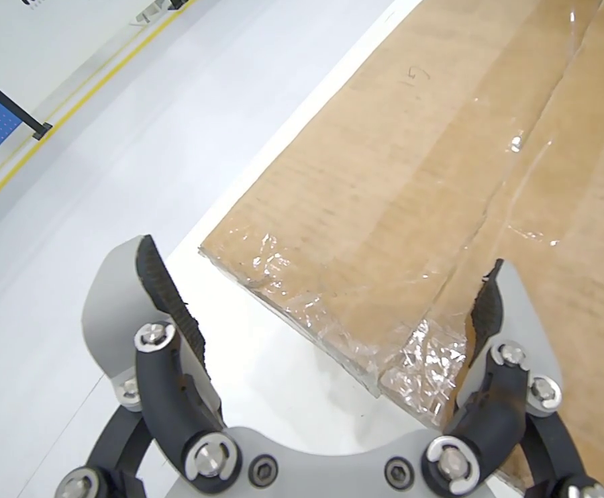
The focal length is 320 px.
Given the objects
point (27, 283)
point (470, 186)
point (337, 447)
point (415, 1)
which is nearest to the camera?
point (470, 186)

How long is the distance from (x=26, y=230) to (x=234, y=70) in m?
1.421

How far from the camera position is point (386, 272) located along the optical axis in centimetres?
11.6

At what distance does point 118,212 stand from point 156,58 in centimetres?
128.0

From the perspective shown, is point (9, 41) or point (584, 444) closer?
point (584, 444)

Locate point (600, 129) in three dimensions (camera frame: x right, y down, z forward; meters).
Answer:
(0.121, -0.049, 0.115)

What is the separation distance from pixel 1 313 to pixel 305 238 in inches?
79.06

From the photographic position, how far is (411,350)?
10.2 centimetres

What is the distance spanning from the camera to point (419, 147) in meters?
0.138

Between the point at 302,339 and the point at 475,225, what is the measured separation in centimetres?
21.9

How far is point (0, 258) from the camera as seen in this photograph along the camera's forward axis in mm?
1720

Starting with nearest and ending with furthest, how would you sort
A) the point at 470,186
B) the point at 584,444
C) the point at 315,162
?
the point at 584,444 < the point at 470,186 < the point at 315,162

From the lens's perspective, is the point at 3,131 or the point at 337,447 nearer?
the point at 337,447

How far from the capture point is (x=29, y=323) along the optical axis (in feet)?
4.686

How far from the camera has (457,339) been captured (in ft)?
0.327

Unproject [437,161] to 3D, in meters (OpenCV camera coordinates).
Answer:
(0.057, -0.037, 0.132)

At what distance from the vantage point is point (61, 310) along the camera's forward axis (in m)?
1.399

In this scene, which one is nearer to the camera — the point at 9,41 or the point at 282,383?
the point at 282,383

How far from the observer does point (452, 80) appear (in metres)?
0.155

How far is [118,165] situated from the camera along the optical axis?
1.739 metres

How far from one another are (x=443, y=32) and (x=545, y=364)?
0.657 feet

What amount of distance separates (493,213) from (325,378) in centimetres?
21.3

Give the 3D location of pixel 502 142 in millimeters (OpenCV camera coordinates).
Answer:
(83, -44, 126)
